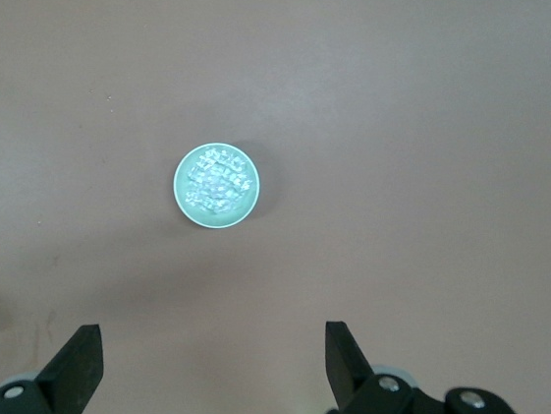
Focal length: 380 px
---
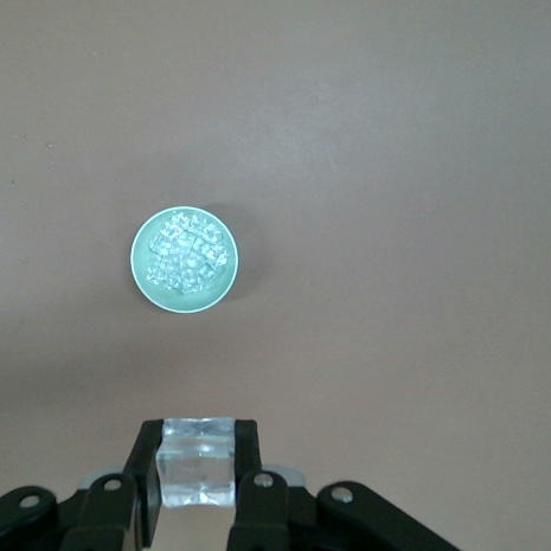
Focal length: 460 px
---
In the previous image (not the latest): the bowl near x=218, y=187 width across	137 mm
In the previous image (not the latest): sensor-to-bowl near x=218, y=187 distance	624 mm
